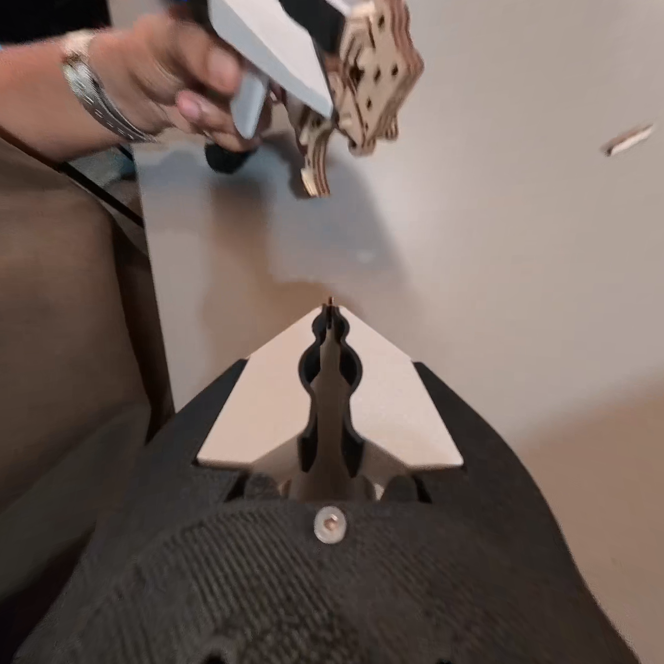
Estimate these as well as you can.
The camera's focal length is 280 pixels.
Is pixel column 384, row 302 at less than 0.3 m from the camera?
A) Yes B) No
A
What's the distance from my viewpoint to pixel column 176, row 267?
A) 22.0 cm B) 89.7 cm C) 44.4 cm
A
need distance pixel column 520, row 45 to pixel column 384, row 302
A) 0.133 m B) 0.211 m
B
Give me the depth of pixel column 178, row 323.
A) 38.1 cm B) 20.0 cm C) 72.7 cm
B
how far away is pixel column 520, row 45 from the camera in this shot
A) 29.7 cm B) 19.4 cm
B
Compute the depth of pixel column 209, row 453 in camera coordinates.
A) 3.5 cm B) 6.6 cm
B
